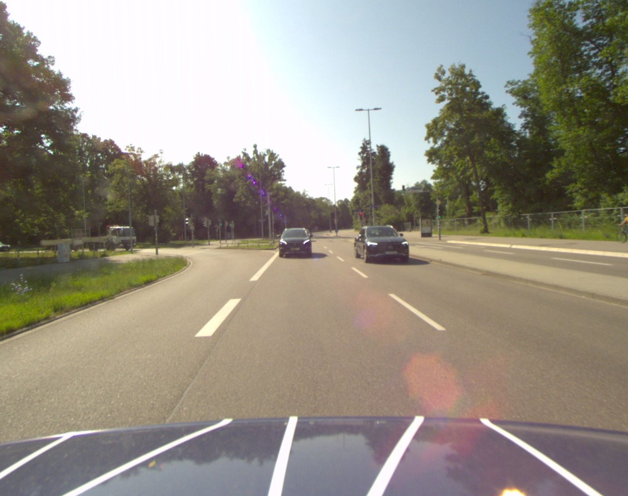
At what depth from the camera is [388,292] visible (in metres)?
9.45

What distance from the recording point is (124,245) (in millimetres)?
38075

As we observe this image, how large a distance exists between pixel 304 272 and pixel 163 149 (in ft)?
154

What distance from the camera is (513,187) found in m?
42.0

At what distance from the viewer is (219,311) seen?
307 inches

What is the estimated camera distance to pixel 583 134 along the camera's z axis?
30977mm

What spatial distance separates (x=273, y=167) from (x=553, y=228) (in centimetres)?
4784

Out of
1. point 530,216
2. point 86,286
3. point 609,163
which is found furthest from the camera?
point 530,216

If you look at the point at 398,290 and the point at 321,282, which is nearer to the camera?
the point at 398,290

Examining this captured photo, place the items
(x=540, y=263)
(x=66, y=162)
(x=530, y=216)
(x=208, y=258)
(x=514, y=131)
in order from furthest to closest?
(x=514, y=131) → (x=530, y=216) → (x=66, y=162) → (x=208, y=258) → (x=540, y=263)

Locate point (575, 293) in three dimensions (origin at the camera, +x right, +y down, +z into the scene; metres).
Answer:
(5.42, 0.94, 8.16)

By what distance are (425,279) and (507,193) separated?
39818mm

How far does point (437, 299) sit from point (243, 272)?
893 cm

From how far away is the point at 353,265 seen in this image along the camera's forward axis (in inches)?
650

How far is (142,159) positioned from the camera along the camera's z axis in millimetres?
52231

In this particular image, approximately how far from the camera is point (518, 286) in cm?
988

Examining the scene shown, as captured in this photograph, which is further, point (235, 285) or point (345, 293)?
point (235, 285)

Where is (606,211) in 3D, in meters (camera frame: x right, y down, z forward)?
(22.14, -2.86, 29.59)

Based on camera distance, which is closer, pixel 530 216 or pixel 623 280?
pixel 623 280

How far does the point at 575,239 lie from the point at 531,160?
14316 mm

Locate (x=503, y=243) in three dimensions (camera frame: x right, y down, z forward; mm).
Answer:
(14191, -432, 29093)

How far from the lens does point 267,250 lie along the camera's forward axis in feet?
95.3

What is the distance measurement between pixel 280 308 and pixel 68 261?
19.1 m
